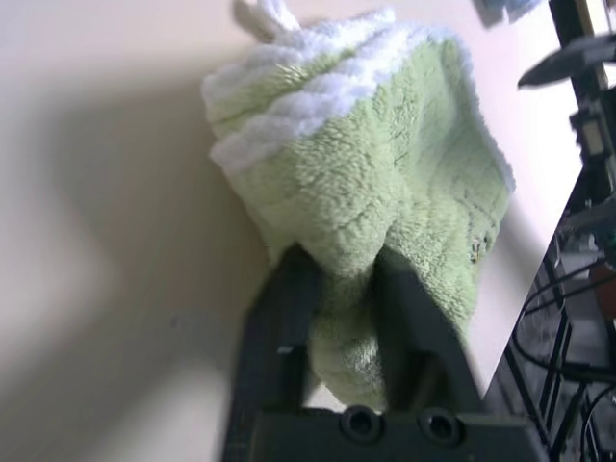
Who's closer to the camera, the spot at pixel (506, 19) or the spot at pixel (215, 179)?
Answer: the spot at pixel (215, 179)
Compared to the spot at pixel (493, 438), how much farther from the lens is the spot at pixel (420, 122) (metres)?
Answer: about 0.098 metres
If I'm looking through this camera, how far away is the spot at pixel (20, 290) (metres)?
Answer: about 0.099 metres
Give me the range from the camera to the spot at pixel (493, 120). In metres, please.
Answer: about 0.331 metres
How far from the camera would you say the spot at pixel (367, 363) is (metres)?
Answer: about 0.115 metres
